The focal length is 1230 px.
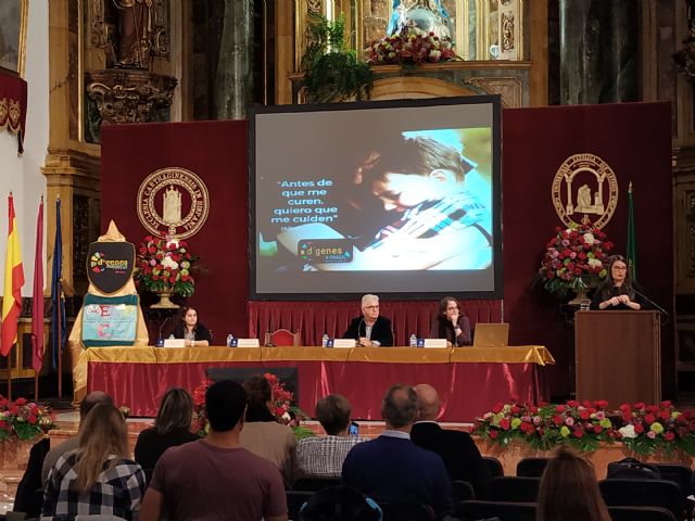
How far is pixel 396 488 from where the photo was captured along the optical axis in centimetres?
426

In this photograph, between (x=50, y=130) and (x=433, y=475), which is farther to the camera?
(x=50, y=130)

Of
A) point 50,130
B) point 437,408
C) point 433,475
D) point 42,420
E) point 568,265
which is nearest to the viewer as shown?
point 433,475

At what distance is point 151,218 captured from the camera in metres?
14.2

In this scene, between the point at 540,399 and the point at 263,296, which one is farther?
the point at 263,296

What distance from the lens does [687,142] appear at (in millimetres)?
14133

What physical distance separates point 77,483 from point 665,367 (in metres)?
9.29

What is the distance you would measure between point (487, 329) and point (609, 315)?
3.85 ft

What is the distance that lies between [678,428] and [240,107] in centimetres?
949

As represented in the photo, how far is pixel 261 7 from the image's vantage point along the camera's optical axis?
54.6ft

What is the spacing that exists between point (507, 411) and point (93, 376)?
4.80 m

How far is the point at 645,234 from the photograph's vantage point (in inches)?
496

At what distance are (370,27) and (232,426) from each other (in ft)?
44.4

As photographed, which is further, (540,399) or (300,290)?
(300,290)

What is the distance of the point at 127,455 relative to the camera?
4207 mm

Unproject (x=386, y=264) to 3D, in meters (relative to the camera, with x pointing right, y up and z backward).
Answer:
(0.41, -0.04, -13.17)

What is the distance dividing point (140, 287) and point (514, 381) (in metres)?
4.94

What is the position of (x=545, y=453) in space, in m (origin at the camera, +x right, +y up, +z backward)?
(1.29, -1.25, -8.02)

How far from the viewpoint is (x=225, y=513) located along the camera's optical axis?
367cm

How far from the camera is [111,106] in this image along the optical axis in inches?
589

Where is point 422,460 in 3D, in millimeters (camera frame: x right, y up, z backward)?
(262, -696, -4281)

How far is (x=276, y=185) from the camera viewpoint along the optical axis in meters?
13.5

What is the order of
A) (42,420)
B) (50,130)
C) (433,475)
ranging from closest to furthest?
(433,475) < (42,420) < (50,130)
